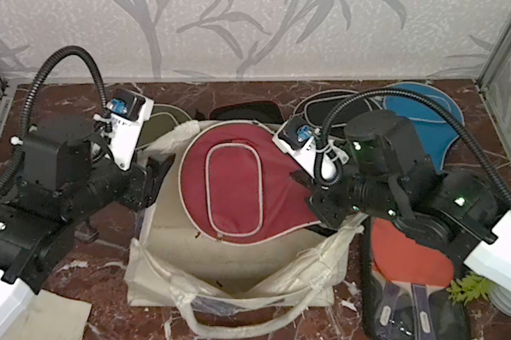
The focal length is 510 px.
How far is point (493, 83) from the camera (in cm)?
124.5
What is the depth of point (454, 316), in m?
0.86
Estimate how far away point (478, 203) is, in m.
0.50
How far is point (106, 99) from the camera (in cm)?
58.8
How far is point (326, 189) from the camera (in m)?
0.63
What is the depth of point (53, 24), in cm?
114.4
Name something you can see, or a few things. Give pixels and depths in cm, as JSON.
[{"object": "beige gardening glove", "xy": [53, 325], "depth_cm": 86.6}]
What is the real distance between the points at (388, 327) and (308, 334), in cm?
13.0
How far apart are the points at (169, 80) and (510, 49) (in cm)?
79.1
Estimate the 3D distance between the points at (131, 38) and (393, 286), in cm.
75.9
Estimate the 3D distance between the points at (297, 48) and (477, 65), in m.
0.45
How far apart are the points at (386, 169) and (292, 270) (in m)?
0.23
